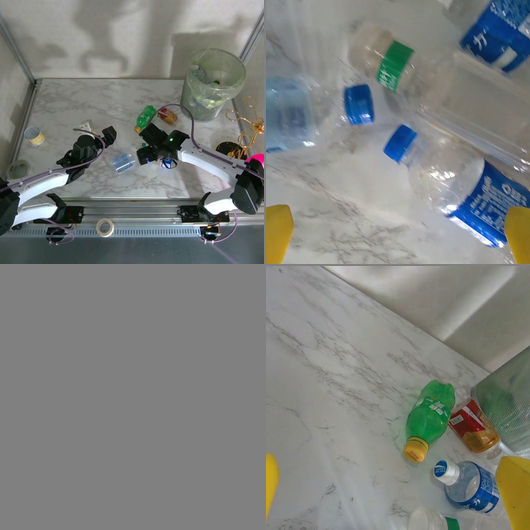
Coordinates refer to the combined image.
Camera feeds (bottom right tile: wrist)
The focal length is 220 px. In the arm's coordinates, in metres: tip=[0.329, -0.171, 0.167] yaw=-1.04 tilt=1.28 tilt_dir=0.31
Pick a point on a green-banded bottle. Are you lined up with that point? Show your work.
Green-banded bottle: at (435, 523)
Spot straight below the gripper: (284, 518)
Offset right in the picture: about 0.151 m
Offset up in the picture: about 0.009 m (measured in the arm's xy plane; from this camera angle, the point appears below the landing spot)
Picture right, in the arm's axes = (cos(yaw), sin(yaw)) = (cos(-1.04), sin(-1.04)) = (0.506, -0.862)
Picture up, in the arm's axes = (-sin(yaw), cos(yaw)) = (0.862, 0.506)
Move = offset right * picture right + offset up * picture up = 0.151 * (0.506, -0.862) + 0.009 * (0.862, 0.506) = (0.084, -0.126) m
New position = tip + move = (0.329, -0.171) + (0.084, -0.126) = (0.413, -0.297) m
Length of the move = sqrt(0.084^2 + (-0.126)^2) = 0.151 m
Lined up (within 0.02 m)? 0.151 >= 0.02, so no
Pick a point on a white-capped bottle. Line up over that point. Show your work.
White-capped bottle: at (471, 482)
Spot straight below the gripper: (284, 518)
Offset right in the picture: about 0.215 m
Offset up in the picture: about 0.064 m
Picture right, in the arm's axes = (cos(yaw), sin(yaw)) = (cos(-1.04), sin(-1.04)) = (0.506, -0.862)
Picture up, in the arm's axes = (-sin(yaw), cos(yaw)) = (0.862, 0.506)
Move = offset right * picture right + offset up * picture up = 0.215 * (0.506, -0.862) + 0.064 * (0.862, 0.506) = (0.164, -0.153) m
New position = tip + move = (0.329, -0.171) + (0.164, -0.153) = (0.493, -0.324) m
Length of the move = sqrt(0.164^2 + (-0.153)^2) = 0.224 m
Lined up to begin with (within 0.02 m)? 0.224 >= 0.02, so no
